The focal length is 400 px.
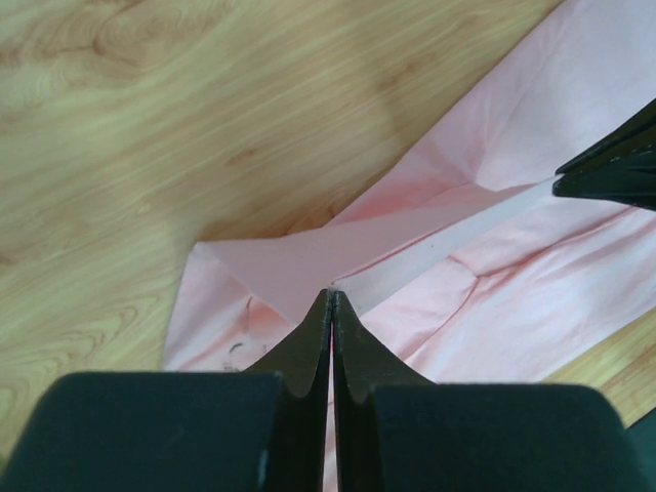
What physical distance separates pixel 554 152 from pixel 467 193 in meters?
0.10

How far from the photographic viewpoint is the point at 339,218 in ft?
1.05

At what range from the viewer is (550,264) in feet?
1.23

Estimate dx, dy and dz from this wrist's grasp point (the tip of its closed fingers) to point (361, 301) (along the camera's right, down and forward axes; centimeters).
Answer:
(1.2, 0.1, 1.2)

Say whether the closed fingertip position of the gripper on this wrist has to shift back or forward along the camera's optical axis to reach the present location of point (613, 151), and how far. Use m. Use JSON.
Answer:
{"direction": "forward", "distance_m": 0.055}

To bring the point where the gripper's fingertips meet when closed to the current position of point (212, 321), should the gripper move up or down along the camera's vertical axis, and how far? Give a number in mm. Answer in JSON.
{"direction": "down", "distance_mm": 36}

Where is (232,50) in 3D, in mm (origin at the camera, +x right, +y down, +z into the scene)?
(-74, -144, 288)

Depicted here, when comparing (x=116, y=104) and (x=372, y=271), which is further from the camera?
(x=116, y=104)

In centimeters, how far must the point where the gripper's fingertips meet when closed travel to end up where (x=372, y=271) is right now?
2.3

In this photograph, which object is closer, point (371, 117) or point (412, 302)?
point (371, 117)

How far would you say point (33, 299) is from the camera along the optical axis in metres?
0.28

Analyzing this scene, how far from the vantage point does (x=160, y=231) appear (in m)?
0.29

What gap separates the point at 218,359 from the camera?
31.6cm

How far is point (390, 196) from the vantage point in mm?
327

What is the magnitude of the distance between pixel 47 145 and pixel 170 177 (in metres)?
0.08

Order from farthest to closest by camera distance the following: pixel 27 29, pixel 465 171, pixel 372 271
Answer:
pixel 465 171 → pixel 27 29 → pixel 372 271

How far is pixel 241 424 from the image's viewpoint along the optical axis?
0.03 metres

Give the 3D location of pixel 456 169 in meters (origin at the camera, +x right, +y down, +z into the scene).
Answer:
(0.104, -0.068, 0.340)

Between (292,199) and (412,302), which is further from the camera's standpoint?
(412,302)

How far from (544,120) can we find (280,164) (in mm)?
240

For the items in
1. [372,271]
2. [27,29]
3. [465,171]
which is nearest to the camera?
[372,271]

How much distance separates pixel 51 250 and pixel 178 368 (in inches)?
4.91

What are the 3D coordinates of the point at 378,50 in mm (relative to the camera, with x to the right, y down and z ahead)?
(34, -156, 313)

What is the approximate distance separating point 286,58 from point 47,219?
0.20 meters

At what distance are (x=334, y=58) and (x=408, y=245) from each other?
20.1 cm

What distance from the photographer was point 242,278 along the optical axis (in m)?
0.25

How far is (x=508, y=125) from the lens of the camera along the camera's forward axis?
0.35m
